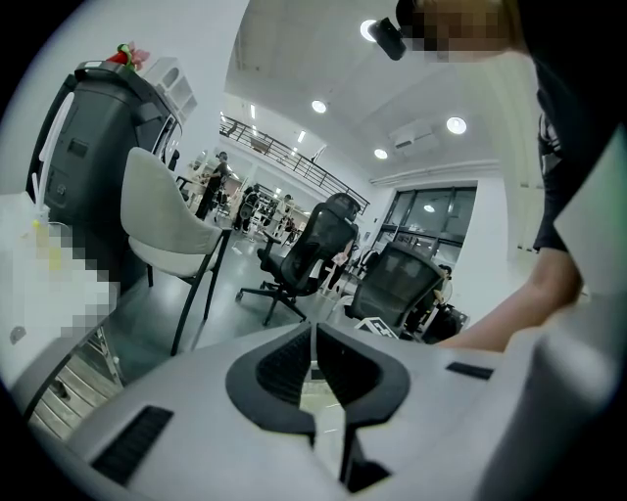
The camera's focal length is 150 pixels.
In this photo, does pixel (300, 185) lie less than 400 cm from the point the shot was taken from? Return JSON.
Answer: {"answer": false}
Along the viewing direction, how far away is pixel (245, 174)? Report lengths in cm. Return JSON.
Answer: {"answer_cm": 495.0}
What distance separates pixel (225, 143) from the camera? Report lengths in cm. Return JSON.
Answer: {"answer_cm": 423.4}
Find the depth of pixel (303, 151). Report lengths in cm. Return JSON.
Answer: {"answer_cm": 574.8}
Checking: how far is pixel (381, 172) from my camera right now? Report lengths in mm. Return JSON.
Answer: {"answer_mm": 5924}
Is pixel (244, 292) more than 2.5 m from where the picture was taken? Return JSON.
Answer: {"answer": false}
